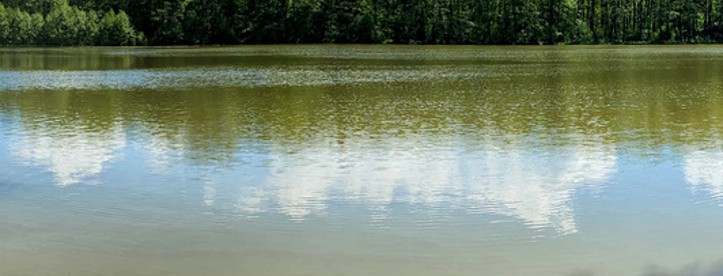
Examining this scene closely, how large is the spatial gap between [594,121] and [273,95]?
942 centimetres

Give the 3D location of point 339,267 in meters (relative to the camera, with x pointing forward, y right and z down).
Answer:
(7.21, -0.20, 1.03)

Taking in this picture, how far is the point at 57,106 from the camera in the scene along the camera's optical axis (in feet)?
65.3

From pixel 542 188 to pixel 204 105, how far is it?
1172cm

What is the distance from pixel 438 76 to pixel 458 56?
2406cm

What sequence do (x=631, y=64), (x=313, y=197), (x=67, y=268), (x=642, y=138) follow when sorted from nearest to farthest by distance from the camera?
(x=67, y=268)
(x=313, y=197)
(x=642, y=138)
(x=631, y=64)

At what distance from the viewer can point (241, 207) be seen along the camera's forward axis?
9294 mm

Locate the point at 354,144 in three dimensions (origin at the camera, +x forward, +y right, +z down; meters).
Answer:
(13.92, -0.15, 0.10)

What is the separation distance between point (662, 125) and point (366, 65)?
2763 cm

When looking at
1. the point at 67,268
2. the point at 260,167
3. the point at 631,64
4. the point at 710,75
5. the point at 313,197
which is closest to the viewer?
the point at 67,268

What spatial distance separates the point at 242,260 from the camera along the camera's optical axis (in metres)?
7.31

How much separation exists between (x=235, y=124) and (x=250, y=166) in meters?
4.93

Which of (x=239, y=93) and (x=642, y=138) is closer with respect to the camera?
(x=642, y=138)

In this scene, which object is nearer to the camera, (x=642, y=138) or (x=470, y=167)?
(x=470, y=167)

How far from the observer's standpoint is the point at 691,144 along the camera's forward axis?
46.0 ft

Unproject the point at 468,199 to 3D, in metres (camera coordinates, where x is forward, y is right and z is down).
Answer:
(9.83, 1.12, 0.66)

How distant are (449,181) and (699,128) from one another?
7.19m

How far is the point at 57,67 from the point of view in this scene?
4132 cm

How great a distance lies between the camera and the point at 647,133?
15409mm

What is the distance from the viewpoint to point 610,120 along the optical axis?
57.7 ft

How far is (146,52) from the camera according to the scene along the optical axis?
71839mm

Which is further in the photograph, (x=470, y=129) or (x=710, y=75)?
(x=710, y=75)

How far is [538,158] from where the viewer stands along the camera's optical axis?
12.6 metres
